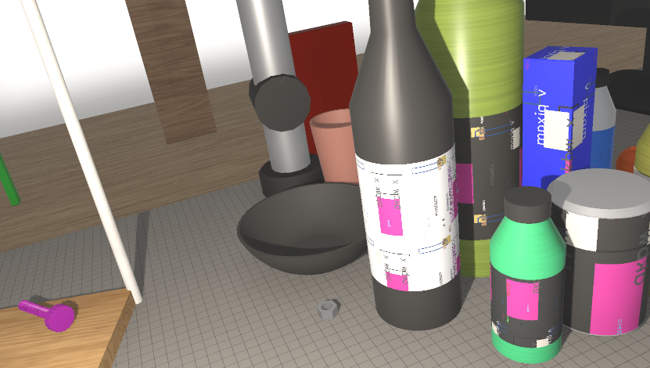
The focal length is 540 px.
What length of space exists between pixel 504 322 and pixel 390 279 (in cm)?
9.1

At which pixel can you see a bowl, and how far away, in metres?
[307, 229], 0.607 metres

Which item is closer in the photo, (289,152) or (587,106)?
(587,106)

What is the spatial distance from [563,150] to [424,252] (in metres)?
0.139

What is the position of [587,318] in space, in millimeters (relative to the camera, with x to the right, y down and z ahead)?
(196, 100, 399)

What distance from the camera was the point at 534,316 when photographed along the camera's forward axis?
374mm

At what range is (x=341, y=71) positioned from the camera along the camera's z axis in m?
2.096

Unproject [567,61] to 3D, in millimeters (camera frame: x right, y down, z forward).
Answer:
(179, -90, 395)

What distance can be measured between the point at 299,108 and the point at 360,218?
158mm

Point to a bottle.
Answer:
[527,278]

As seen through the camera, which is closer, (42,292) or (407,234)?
(407,234)

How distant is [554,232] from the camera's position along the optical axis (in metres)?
0.362

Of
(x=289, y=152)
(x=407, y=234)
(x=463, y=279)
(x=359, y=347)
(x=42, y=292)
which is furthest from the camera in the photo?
(x=289, y=152)

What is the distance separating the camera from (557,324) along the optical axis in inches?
15.10

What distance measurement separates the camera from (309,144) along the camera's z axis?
215.4cm

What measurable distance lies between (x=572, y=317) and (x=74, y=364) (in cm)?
39.8

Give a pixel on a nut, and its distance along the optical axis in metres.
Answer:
(327, 310), 0.469 metres

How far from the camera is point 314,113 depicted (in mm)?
2114

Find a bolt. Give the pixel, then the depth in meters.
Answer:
(52,315), 0.472 meters

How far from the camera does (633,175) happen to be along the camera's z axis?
39.8 cm

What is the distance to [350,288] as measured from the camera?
0.508 m
